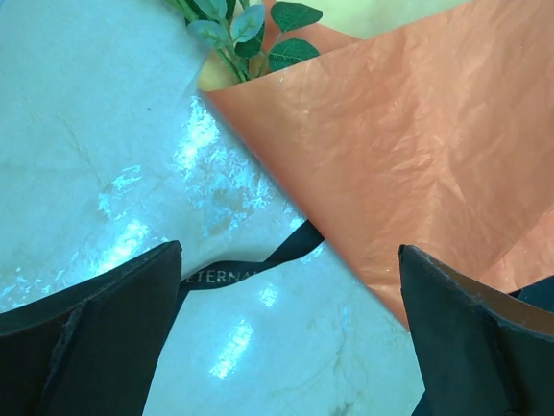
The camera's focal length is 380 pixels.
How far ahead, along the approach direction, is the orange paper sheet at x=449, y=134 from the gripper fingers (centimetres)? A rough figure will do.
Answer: 15 centimetres
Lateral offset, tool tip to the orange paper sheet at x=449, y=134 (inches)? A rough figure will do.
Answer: right by 5 inches
